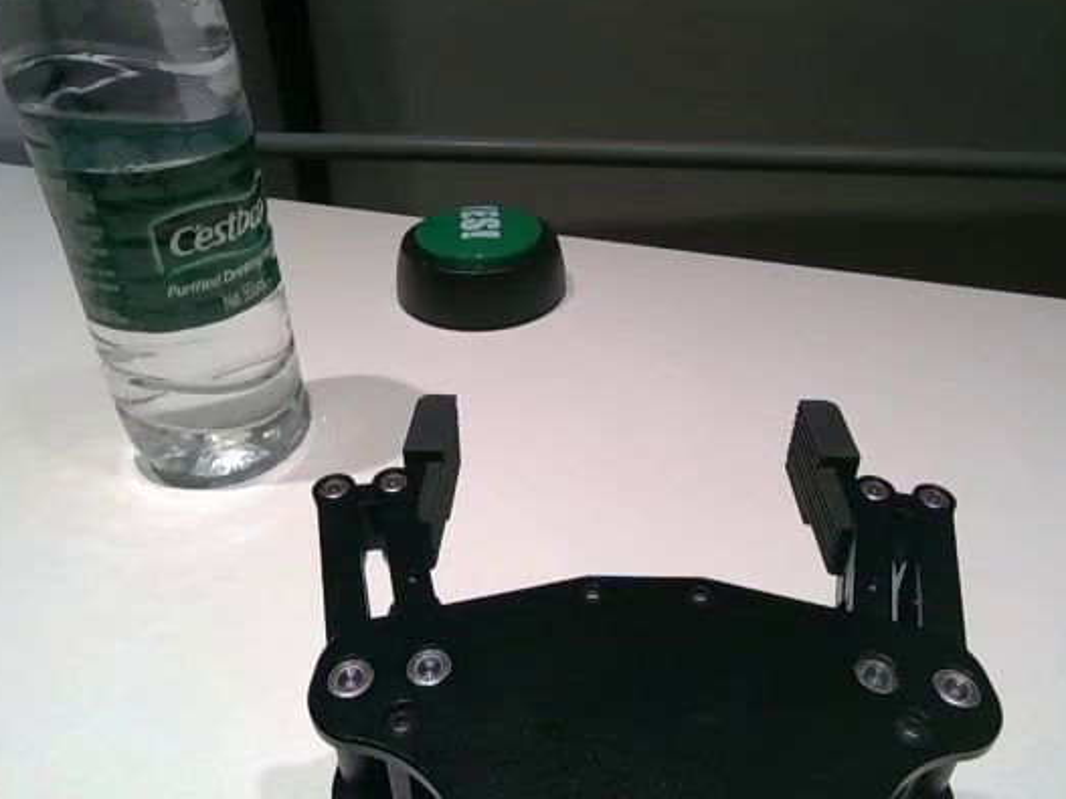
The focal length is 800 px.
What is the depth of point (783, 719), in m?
0.096
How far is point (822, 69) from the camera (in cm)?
81.4
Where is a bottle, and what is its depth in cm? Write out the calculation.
Position in the image: (120, 69)
Edge pixels: (40, 180), (249, 115)
Size in the image = sqrt((249 - 40)^2 + (180 - 115)^2) = 219 px
Physical size ≈ 5.8 cm
Depth = focal length * physical size / size in the image = 800 * 5.8 / 219 = 21.2 cm
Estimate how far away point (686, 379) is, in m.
0.337
